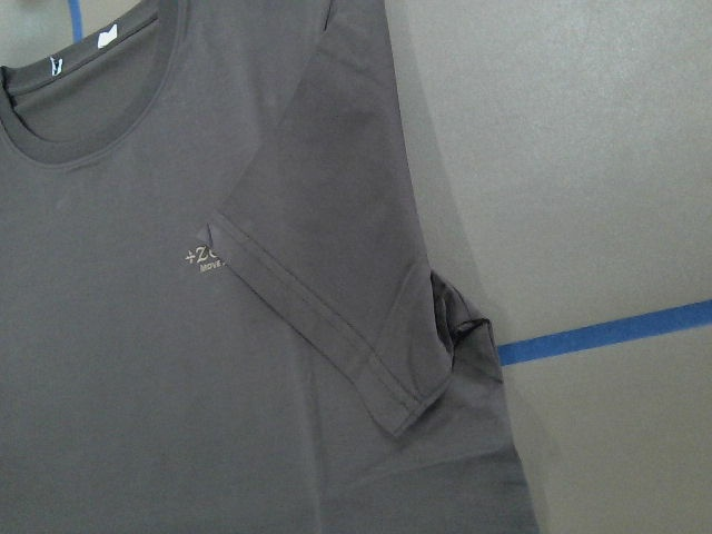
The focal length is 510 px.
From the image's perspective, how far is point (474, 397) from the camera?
9.82 inches

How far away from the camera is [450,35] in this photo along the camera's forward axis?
0.923 feet

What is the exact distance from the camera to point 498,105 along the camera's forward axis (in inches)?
10.50

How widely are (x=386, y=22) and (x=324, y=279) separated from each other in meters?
0.15

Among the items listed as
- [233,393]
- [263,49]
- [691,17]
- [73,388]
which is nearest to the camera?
[691,17]

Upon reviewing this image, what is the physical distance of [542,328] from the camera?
24.4 centimetres

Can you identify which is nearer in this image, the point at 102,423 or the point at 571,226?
the point at 571,226

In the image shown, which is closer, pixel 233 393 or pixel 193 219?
pixel 233 393

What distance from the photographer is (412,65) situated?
0.29 metres

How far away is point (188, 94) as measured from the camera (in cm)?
34.7

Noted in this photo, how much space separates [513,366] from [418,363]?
0.148ft

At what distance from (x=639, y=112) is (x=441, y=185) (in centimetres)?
9.8

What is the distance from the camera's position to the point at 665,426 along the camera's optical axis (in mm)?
221

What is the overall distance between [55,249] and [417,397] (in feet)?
0.95

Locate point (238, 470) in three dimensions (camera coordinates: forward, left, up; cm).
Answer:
(29.4, 6.8, -11.7)

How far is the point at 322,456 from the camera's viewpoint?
275 millimetres

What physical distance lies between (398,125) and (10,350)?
1.075ft

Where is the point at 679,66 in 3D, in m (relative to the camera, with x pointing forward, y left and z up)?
(0.236, -0.149, 0.092)

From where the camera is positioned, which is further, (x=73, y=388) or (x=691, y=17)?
(x=73, y=388)

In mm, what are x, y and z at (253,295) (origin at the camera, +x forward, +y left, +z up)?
(306, 62, -18)

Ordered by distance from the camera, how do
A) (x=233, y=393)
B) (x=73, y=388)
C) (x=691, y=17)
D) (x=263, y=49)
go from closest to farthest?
(x=691, y=17) < (x=233, y=393) < (x=263, y=49) < (x=73, y=388)

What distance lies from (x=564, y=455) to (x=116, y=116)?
35.6 cm

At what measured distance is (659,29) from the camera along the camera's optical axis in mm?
242
